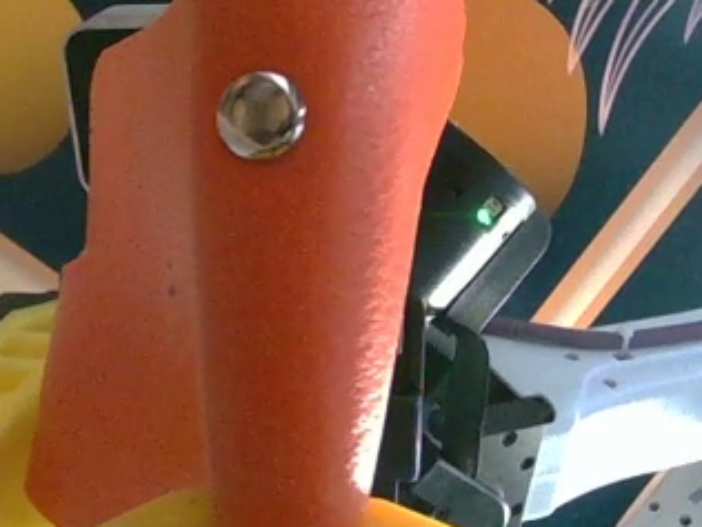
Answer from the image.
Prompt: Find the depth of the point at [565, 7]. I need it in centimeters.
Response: 73.1

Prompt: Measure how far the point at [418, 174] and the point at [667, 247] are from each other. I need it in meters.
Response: 0.748

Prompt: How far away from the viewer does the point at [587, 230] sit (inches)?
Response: 30.3

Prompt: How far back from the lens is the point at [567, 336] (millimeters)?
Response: 384

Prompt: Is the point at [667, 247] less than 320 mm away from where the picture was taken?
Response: no

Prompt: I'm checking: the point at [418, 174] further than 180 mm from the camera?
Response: no

